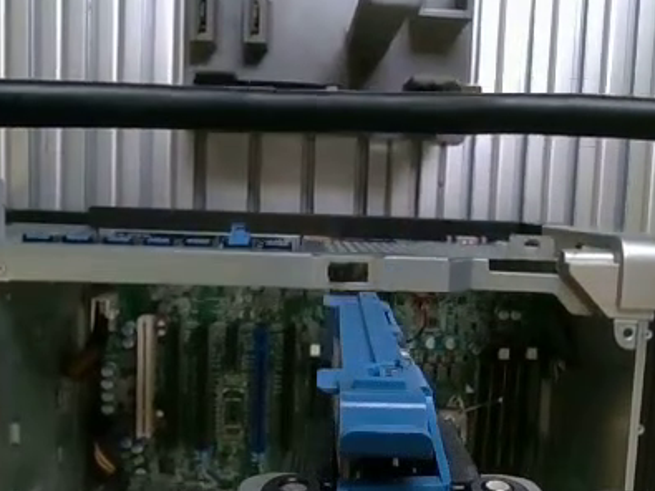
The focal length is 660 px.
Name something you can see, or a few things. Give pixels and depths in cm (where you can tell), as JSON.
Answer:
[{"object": "black cable", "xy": [330, 106]}, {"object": "disk", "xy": [380, 403], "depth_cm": 12.2}]

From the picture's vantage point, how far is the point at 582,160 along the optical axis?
0.49 m

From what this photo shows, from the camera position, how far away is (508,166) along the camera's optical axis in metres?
0.49

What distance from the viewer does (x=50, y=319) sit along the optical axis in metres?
0.39

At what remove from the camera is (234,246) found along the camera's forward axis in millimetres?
340

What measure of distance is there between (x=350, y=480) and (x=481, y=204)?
39.9 cm

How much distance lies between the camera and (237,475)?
480 millimetres

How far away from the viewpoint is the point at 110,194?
1.559 ft

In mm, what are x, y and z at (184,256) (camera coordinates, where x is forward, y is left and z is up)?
(315, 69, -5)

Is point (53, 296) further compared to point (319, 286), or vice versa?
point (53, 296)

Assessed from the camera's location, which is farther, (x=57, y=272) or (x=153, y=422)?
(x=153, y=422)

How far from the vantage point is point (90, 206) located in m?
0.47

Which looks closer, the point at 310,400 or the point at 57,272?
the point at 57,272

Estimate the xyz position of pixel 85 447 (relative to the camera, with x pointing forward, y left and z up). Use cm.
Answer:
(45.8, 17.2, -14.3)

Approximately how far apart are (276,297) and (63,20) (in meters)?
0.25

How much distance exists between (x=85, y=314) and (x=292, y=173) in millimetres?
178

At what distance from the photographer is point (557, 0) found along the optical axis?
484 millimetres

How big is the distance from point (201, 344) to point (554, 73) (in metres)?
0.33
